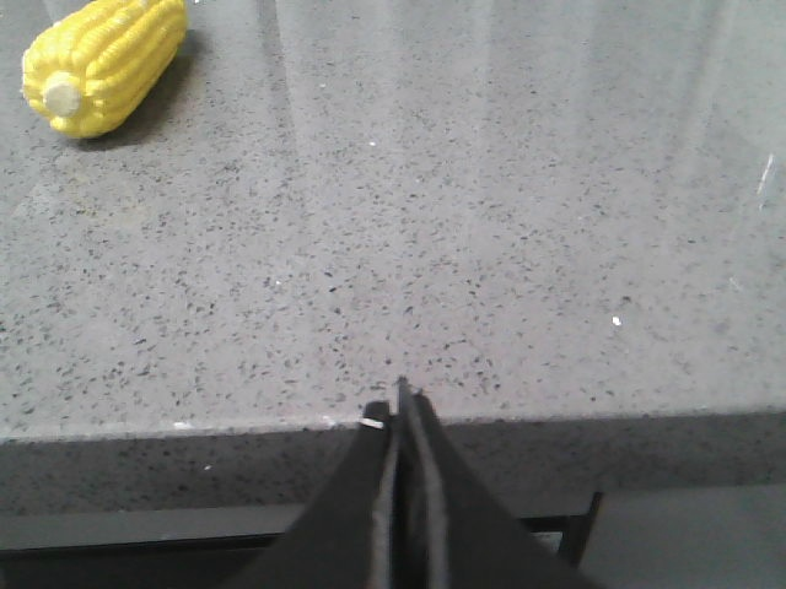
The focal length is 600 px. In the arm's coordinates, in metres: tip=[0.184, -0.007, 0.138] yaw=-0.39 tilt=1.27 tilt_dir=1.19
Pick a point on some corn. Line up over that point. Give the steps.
Corn: pixel (105, 64)
Where the gripper would land: (414, 543)
Error right in the picture ≈ -0.130 m
Error up in the picture ≈ 0.206 m
Picture right, in the arm's axes = (cos(yaw), sin(yaw)) = (cos(-0.39), sin(-0.39)) = (0.925, -0.380)
Picture up, in the arm's axes = (-sin(yaw), cos(yaw)) = (0.380, 0.925)
Move = error right * picture right + error up * picture up = -0.130 * (0.925, -0.380) + 0.206 * (0.380, 0.925) = (-0.042, 0.240) m
Goal = tip + move = (0.184, -0.007) + (-0.042, 0.240) = (0.142, 0.233) m
Distance to move = sqrt((-0.042)^2 + 0.240^2) = 0.244 m
Lined up before the move (within 0.02 m)? 0.244 >= 0.02, so no
